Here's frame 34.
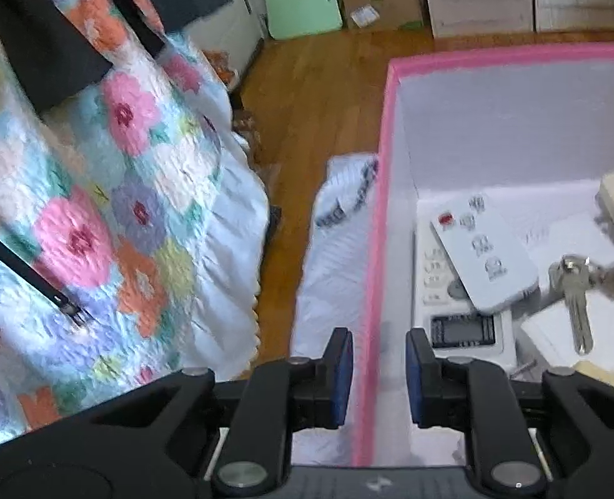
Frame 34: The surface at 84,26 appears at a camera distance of 29.3 in.
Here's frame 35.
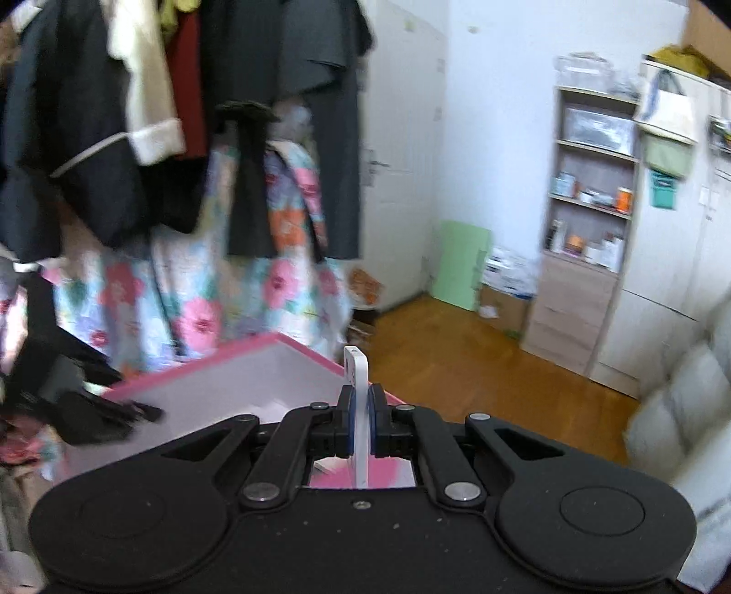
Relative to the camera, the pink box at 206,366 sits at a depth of 13.5 in.
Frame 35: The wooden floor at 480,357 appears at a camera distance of 70.5 in.
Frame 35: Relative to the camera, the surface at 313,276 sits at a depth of 45.9 in.
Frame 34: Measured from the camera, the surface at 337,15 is 81.5 in away.
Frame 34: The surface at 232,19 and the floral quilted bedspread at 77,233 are 64.6 in apart.
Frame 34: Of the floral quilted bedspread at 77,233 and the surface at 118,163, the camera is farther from the surface at 118,163.
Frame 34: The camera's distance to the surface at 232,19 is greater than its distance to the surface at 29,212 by 53.4 in.
